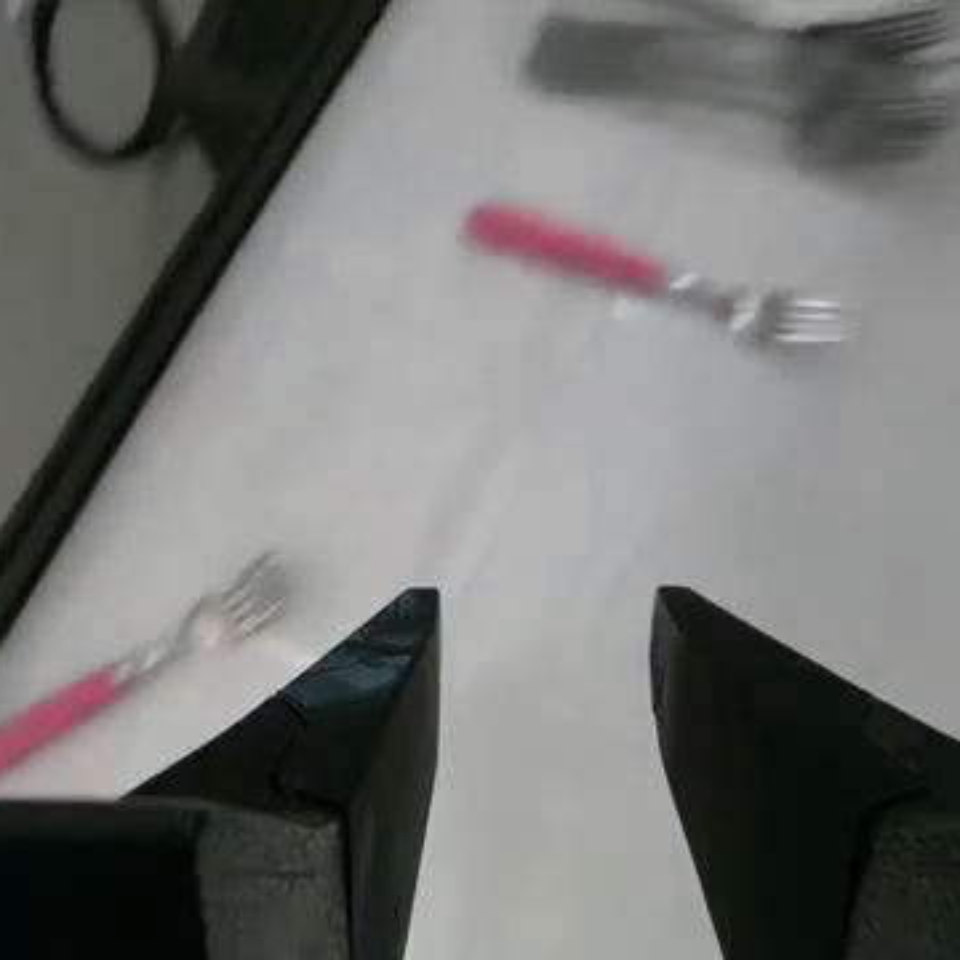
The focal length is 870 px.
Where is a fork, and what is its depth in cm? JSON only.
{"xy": [766, 316], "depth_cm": 40.8}
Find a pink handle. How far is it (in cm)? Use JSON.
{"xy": [505, 228], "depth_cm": 41.7}
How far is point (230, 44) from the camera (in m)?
0.456
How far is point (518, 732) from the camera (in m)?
0.369
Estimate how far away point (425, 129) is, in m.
0.441
